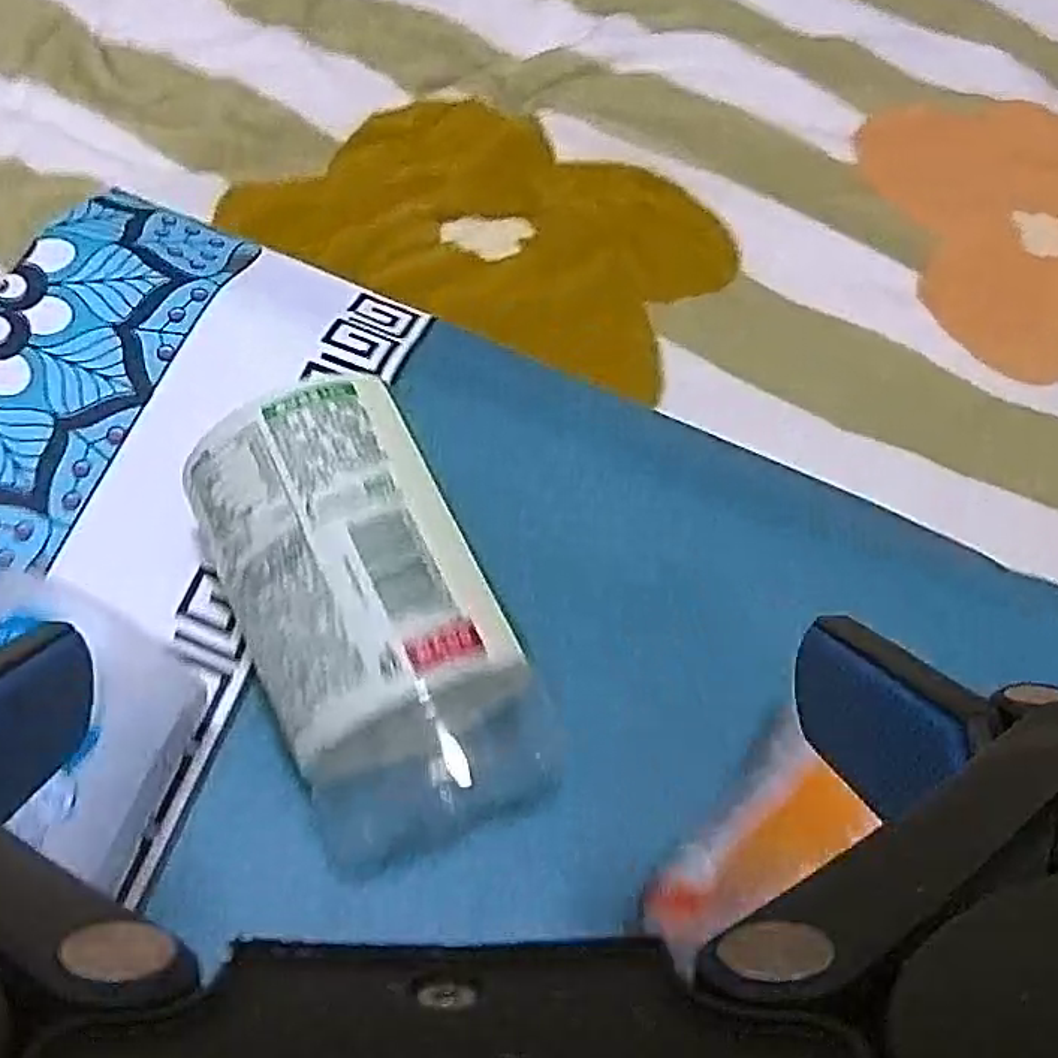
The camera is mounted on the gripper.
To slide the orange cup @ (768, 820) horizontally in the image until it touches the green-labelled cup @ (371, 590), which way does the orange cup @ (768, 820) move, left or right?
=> left
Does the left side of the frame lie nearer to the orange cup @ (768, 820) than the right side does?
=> no
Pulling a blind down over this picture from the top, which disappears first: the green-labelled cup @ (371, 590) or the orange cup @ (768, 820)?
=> the green-labelled cup
